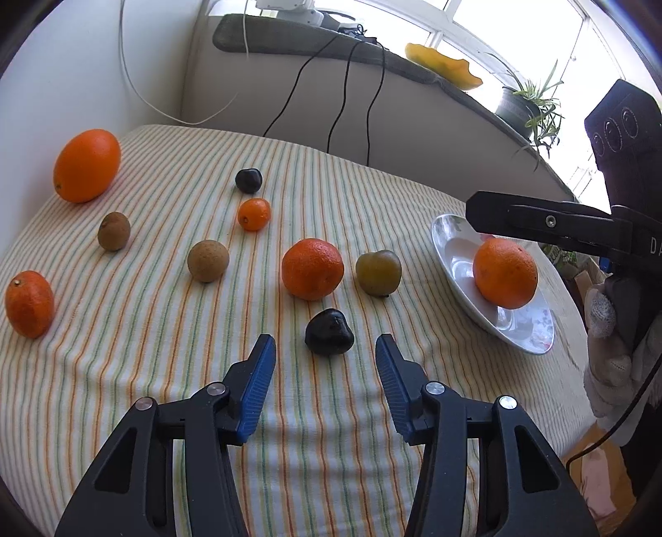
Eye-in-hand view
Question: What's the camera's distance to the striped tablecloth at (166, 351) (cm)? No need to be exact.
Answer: 11

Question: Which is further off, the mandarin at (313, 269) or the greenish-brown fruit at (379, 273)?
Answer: greenish-brown fruit

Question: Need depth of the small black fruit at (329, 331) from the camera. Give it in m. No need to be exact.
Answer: 0.13

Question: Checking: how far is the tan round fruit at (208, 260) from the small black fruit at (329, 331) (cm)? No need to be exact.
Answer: 8

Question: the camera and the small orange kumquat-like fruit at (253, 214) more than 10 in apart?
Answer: No.

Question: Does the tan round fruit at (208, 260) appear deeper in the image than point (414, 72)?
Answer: No.

